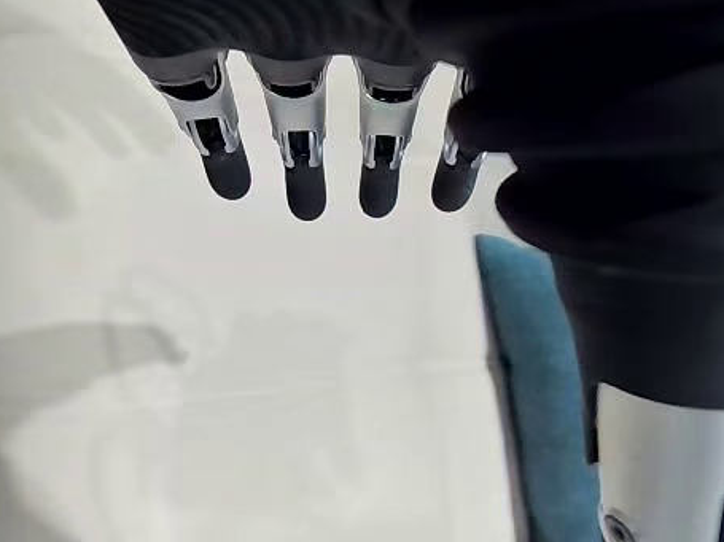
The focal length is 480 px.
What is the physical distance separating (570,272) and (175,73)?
95 mm

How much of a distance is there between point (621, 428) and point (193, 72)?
0.378 feet

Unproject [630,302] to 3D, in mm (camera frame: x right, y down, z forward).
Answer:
(37, 4, 63)

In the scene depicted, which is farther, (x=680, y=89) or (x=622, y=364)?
(x=622, y=364)

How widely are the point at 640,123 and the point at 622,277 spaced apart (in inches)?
0.82

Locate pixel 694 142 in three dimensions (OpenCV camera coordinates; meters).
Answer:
(0.035, -0.014, 0.048)

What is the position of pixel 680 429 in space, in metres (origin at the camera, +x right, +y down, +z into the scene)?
(0.048, 0.024, 0.068)

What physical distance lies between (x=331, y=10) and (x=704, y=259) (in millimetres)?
66

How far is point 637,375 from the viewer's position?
2.73 inches

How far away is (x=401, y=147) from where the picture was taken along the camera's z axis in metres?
0.163

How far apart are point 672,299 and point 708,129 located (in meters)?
0.022

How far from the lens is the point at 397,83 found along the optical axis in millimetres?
129

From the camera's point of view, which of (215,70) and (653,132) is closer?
(653,132)

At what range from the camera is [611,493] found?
7.9cm

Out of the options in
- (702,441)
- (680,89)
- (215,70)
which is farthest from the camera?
(215,70)

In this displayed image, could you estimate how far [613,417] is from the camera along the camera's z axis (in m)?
0.076

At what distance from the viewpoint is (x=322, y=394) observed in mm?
400

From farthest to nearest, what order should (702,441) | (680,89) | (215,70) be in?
(215,70) → (702,441) → (680,89)

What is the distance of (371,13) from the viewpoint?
74mm

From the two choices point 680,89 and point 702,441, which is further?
point 702,441

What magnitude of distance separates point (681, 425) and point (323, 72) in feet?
0.381

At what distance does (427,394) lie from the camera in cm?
44.5

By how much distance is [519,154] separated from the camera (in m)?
0.067
